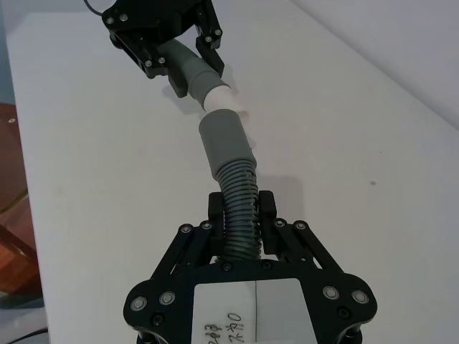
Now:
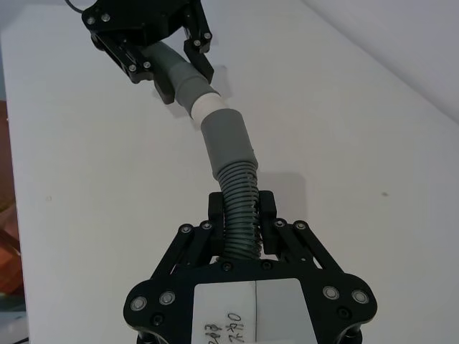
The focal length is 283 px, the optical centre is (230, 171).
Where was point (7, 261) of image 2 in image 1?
[10, 261]
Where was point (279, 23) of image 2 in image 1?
[281, 26]
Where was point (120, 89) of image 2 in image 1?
[130, 89]
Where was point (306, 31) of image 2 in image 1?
[307, 34]
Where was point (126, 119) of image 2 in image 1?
[137, 116]
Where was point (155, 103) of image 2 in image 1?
[164, 101]
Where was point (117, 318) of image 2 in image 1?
hidden
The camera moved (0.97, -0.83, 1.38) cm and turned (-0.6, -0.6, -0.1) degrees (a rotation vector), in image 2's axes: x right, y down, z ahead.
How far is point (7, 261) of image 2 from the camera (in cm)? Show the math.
Same point in image 1: (10, 261)
Lens distortion: small
Corrected for the turn = (10, 261) rotated by (0.6, 0.6, 0.1) degrees = (15, 257)
Shift in x = 15 − 7 = 8 px, too small to triangulate
Depth ≈ 73.4 cm
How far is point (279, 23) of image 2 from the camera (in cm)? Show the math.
Same point in image 1: (281, 26)
Lens distortion: small
Corrected for the turn = (281, 26) rotated by (0.6, 0.6, 0.1) degrees = (285, 22)
Shift in x = 285 − 279 = 6 px, too small to triangulate
Depth ≈ 37.7 cm
